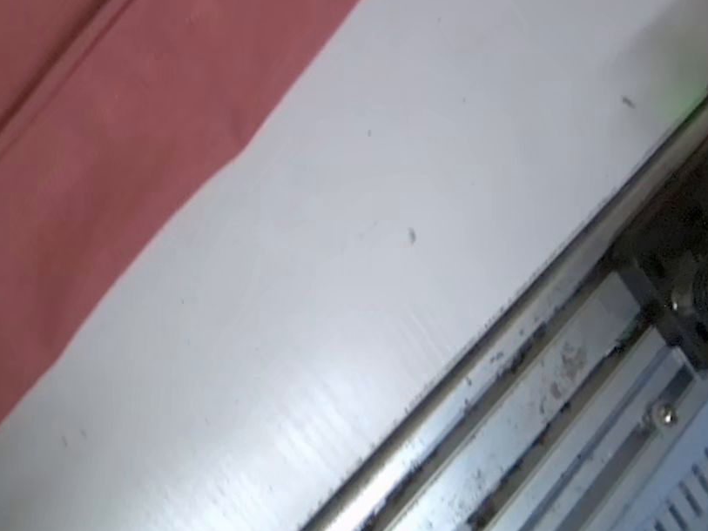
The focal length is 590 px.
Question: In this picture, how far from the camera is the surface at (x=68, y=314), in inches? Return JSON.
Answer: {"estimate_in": 7}

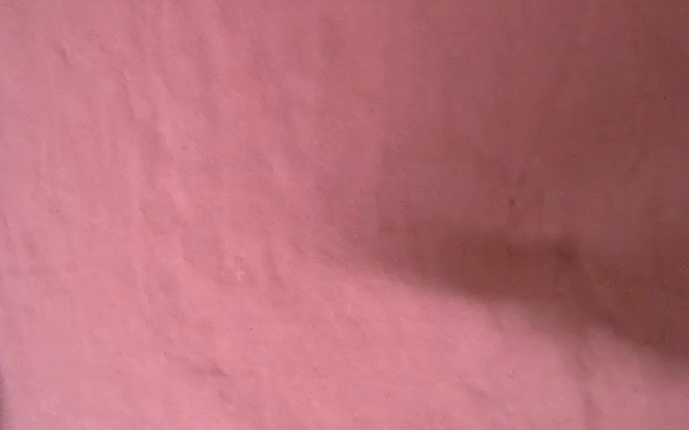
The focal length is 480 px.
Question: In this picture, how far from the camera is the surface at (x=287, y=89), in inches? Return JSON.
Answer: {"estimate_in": 6}

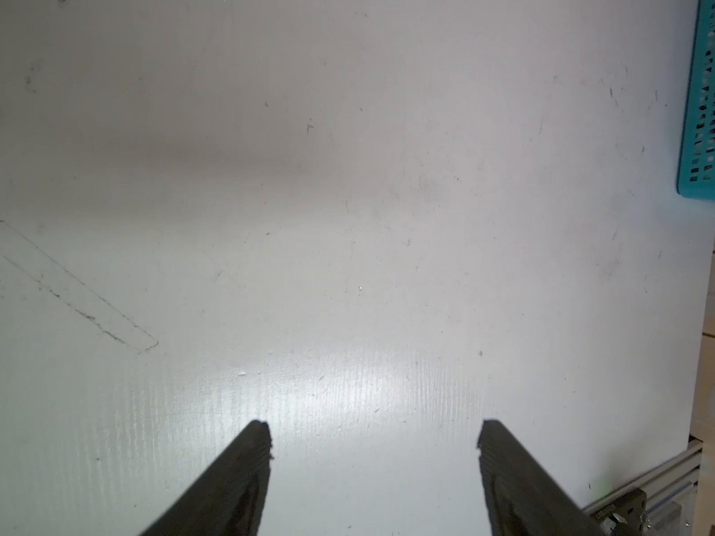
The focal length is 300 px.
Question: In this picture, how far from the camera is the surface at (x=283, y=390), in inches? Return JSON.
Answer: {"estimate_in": 9}

